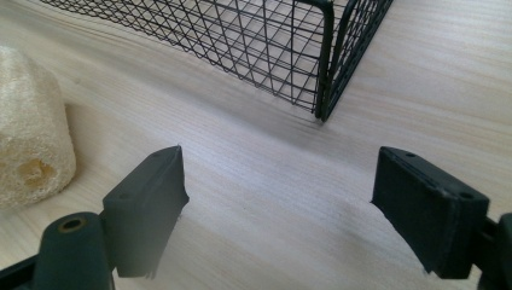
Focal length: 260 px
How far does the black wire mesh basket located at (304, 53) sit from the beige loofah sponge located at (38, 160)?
~16.9 cm
